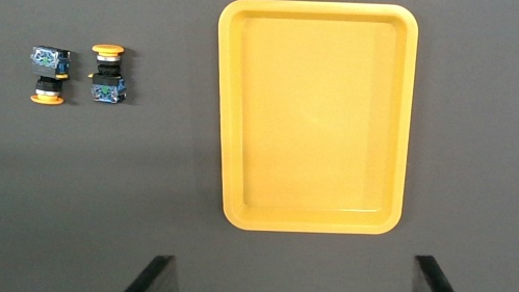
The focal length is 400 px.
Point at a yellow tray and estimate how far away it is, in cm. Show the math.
Position in the image: (318, 74)
Opposite edges: (311, 230), (318, 2)
Apparent size = sqrt((318 - 311)^2 + (230 - 2)^2) = 228 px
Real size ≈ 33.2 cm
Distance from the camera = focal length * real size / apparent size = 400 * 33.2 / 228 = 58.2 cm
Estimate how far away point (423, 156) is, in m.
0.606
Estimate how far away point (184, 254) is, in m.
0.652
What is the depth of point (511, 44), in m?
0.564
